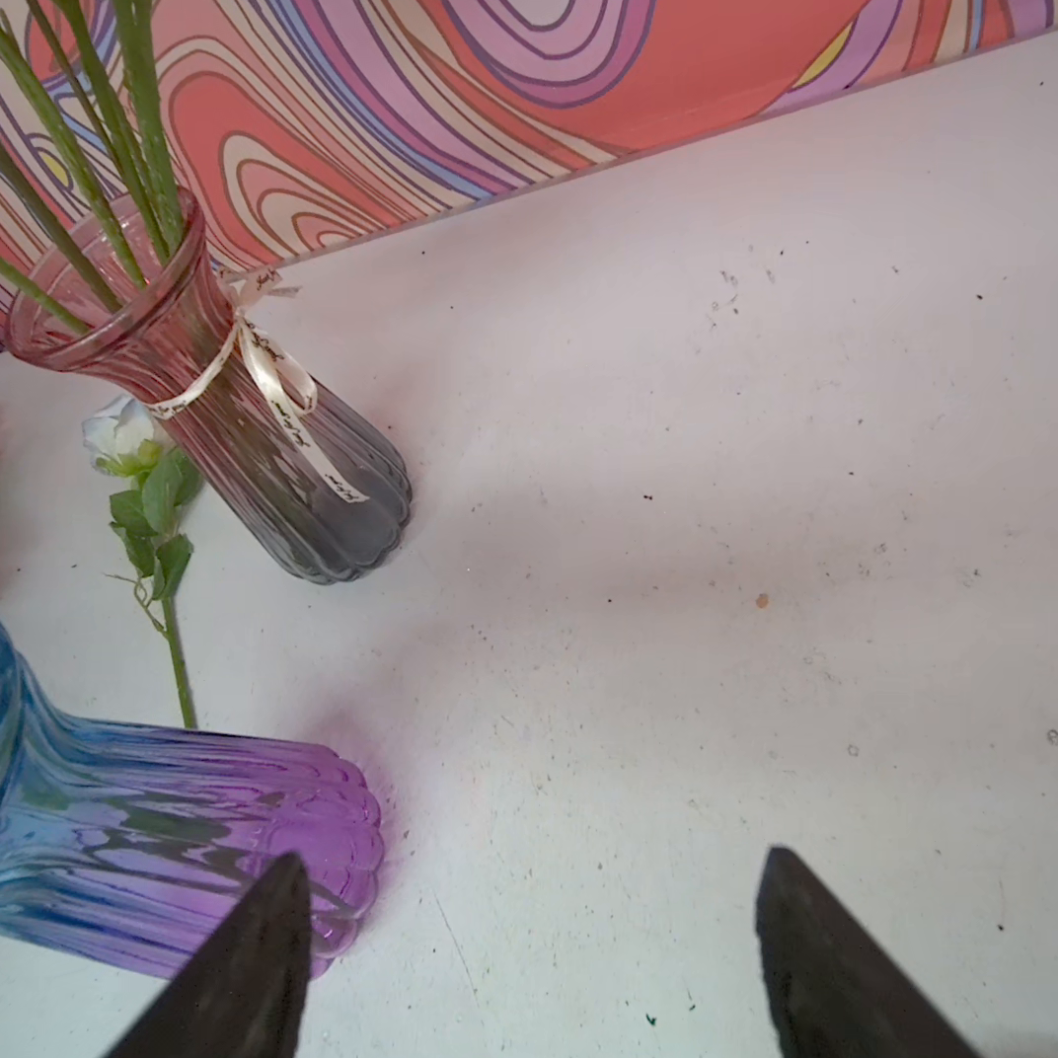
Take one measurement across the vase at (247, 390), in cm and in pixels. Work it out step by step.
Physical size ≈ 19.9 cm
Opposite edges: (108, 280), (408, 517)
Apparent size = √((408 − 108)² + (517 − 280)²) = 382 px
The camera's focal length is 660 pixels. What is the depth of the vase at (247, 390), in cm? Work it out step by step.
Distance from the camera = focal length × physical size / apparent size = 660 × 19.9 / 382 = 34.4 cm
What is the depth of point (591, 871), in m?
0.31
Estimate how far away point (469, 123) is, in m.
0.58
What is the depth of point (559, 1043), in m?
0.28
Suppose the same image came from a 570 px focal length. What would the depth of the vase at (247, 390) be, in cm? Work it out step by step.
Distance from the camera = focal length × physical size / apparent size = 570 × 19.9 / 382 = 29.7 cm
